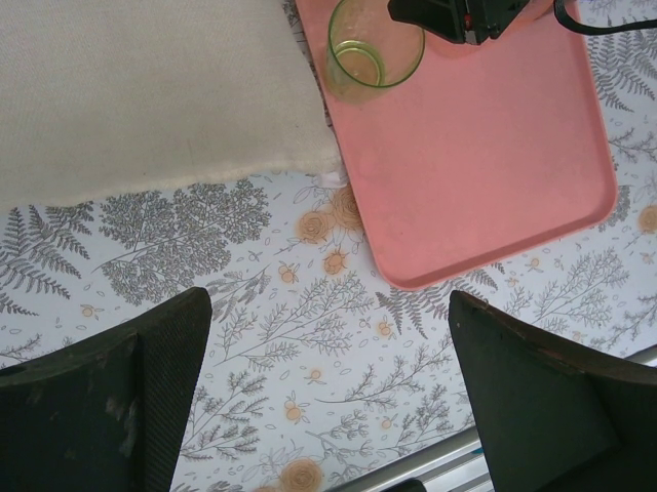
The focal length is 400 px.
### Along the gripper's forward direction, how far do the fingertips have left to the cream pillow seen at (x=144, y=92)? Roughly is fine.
0.13 m

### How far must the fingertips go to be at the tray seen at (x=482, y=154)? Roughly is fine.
0.31 m

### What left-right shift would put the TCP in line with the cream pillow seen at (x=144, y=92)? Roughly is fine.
Left 0.11 m

